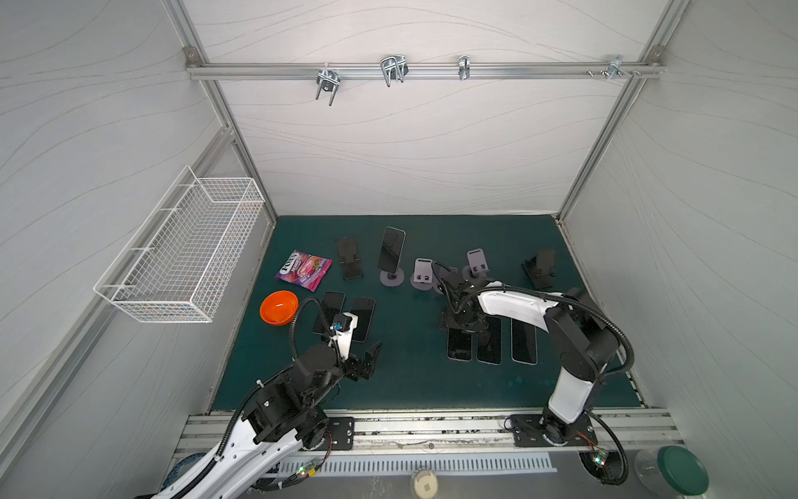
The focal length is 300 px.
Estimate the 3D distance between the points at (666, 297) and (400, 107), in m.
0.897
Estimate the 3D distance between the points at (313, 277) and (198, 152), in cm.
48.5
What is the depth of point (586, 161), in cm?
107.7
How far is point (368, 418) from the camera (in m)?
0.786
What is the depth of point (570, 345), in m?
0.485
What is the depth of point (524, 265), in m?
1.087
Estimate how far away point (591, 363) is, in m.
0.480
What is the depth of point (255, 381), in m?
0.576
